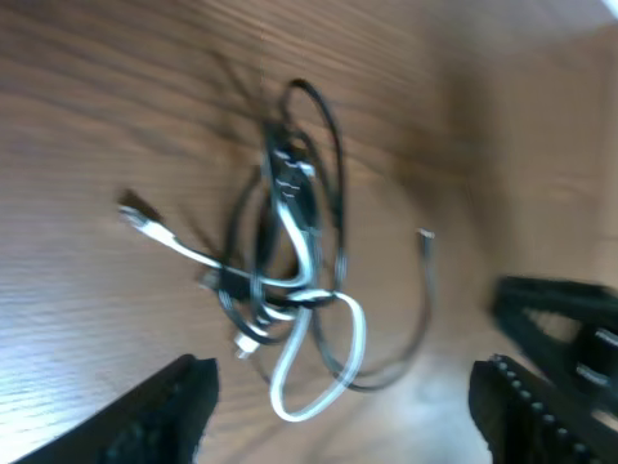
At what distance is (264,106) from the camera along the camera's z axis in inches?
10.91

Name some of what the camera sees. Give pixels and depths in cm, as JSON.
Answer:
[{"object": "white plug", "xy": [137, 217], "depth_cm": 23.3}]

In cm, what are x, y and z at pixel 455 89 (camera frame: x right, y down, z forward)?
(15.0, -14.6, 41.6)

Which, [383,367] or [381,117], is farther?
[383,367]

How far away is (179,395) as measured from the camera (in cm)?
8.8

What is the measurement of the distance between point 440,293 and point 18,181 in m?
0.367

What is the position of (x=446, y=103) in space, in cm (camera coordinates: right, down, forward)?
(13.8, -12.8, 40.8)

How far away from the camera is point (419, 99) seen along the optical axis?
1.248ft

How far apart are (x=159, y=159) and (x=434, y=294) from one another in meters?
0.302

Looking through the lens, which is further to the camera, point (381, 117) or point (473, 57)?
point (473, 57)

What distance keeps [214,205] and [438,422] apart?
0.359 m

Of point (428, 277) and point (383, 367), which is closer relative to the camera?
point (383, 367)

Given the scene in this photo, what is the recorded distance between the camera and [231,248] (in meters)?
0.271

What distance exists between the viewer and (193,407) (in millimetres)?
95

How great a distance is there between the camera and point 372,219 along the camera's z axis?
0.354 m

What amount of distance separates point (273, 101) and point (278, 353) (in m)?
0.176

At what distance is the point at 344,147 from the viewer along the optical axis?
1.071ft

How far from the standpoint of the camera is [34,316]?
0.685ft
